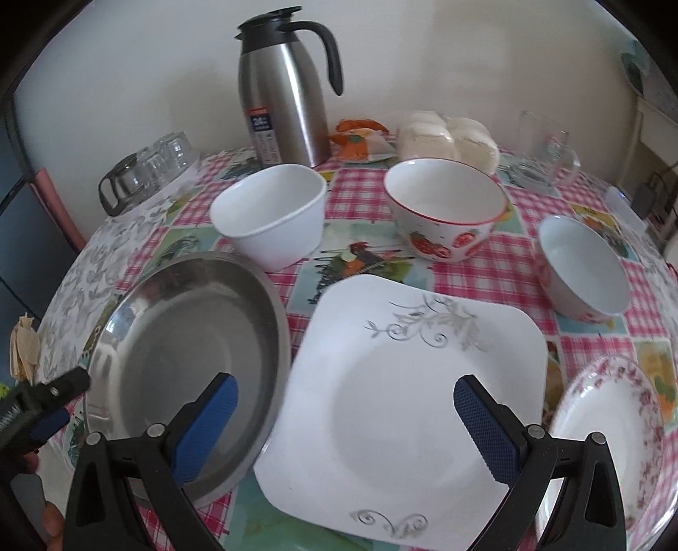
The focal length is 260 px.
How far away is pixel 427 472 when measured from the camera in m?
0.128

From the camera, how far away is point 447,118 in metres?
0.312

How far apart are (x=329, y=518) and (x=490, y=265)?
0.800ft

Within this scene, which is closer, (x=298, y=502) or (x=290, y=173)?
(x=298, y=502)

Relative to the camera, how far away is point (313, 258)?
25.0cm

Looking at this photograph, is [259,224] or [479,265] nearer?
[479,265]

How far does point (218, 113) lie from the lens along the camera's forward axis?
44.5cm

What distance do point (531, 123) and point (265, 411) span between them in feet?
1.457

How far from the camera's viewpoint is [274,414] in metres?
0.135

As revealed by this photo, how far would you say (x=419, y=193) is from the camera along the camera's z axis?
249 mm

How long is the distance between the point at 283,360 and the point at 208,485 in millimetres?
111

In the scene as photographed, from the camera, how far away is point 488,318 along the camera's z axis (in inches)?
6.47

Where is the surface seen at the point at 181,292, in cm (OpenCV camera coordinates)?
(-17.3, -0.7, 23.9)

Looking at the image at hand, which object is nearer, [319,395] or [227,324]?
[319,395]

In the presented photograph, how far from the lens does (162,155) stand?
395 mm

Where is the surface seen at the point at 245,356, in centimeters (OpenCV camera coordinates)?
(-7.8, 4.6, 19.5)

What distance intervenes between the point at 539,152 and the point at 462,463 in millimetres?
391

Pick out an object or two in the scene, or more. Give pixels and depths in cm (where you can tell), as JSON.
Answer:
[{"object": "square white plate", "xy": [407, 394], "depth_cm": 16.0}, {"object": "strawberry bowl", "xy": [445, 208], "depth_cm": 25.1}, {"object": "glass mug", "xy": [543, 148]}, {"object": "white bowl", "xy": [271, 212], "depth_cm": 28.2}, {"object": "pale bowl", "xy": [581, 267]}, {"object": "flowered round plate", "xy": [610, 428]}]
